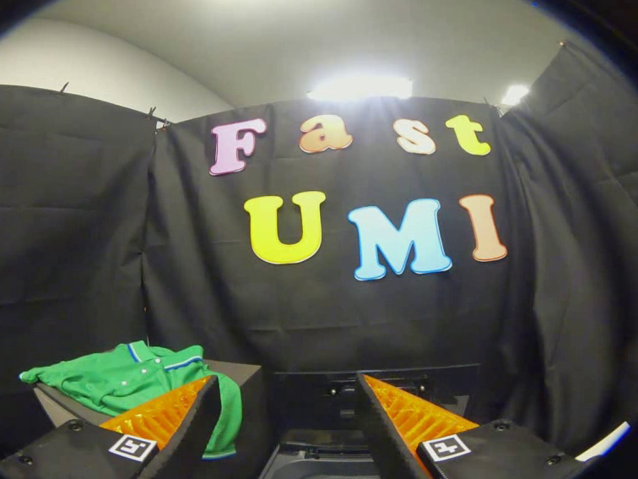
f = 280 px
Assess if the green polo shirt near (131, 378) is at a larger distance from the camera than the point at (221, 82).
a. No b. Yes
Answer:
a
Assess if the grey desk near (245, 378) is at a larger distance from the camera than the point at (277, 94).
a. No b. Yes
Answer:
a
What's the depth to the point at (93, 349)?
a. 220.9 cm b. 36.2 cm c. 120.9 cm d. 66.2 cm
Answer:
d
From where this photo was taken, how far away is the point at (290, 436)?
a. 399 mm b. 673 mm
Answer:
a
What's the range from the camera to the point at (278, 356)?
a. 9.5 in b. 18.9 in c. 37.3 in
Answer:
c
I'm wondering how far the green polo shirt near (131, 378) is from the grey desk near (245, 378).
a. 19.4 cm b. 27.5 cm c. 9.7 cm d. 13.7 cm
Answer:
a
